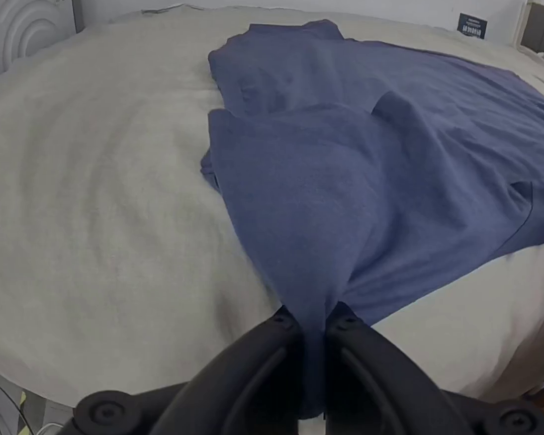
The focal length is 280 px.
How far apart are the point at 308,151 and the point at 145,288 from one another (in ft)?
0.399

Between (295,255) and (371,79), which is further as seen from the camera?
(371,79)

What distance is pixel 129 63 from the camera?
1.202ft

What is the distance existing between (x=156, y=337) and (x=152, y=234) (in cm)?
5.9

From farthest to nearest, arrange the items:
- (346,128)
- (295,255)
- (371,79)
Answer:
(371,79), (346,128), (295,255)

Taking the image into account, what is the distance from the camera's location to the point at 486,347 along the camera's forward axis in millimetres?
126

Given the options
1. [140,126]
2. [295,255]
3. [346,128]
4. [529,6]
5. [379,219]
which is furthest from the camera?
[529,6]

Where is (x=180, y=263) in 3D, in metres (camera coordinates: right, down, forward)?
(-0.049, 0.025, 0.145)

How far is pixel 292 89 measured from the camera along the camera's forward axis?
10.31 inches

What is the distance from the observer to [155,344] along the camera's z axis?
4.68 inches

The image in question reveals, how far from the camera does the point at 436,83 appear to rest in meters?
0.301

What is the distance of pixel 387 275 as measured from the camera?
5.37 inches

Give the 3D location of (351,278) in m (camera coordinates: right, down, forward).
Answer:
(0.039, 0.032, 0.136)

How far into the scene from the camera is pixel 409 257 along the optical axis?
13.9 cm

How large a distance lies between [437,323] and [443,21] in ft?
4.615

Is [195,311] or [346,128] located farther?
[346,128]

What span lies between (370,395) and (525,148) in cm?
30.8

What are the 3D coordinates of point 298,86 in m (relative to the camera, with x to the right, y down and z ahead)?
(0.024, -0.133, 0.266)

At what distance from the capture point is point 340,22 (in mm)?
641

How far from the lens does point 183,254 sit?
148 millimetres

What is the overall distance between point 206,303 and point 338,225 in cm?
7.5

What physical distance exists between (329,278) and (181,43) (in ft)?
1.631

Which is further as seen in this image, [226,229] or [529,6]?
[529,6]
